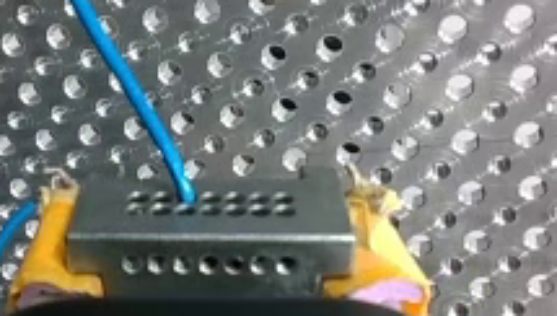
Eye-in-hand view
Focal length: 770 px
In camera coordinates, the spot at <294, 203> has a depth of 4.9 inches.
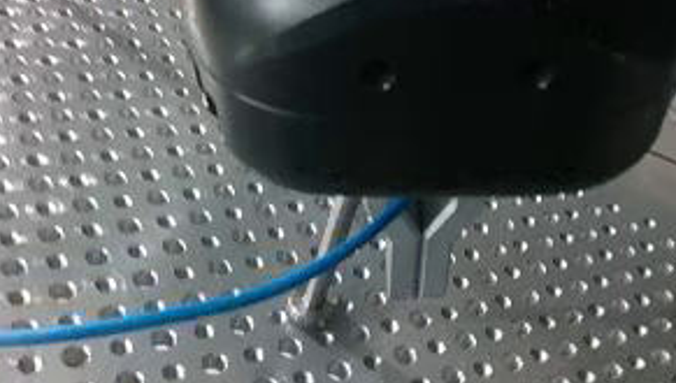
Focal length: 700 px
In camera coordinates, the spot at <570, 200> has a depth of 14.2 inches.
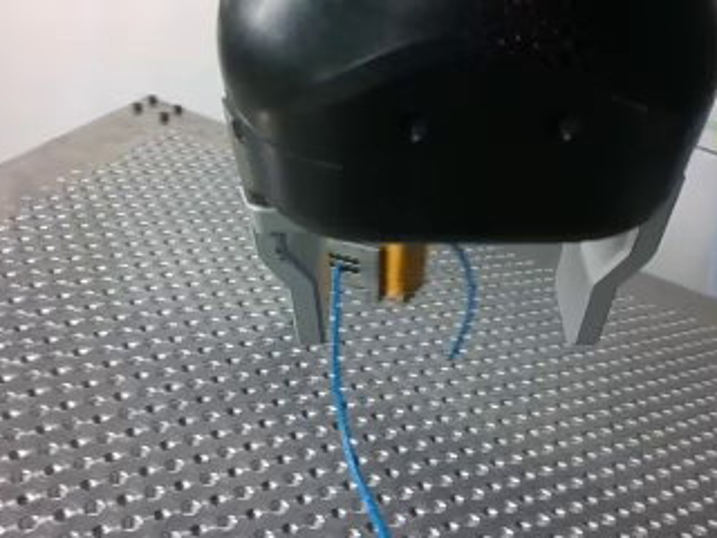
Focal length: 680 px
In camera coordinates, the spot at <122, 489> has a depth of 13.8 inches.
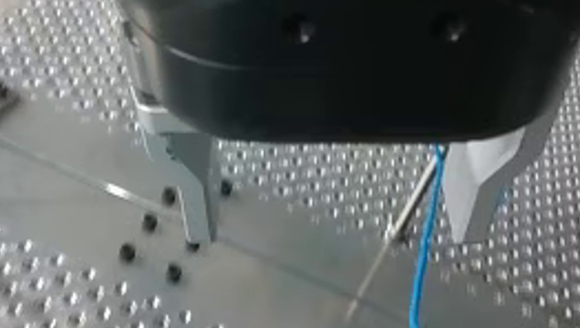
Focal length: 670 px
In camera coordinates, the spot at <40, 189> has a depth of 16.6 inches.
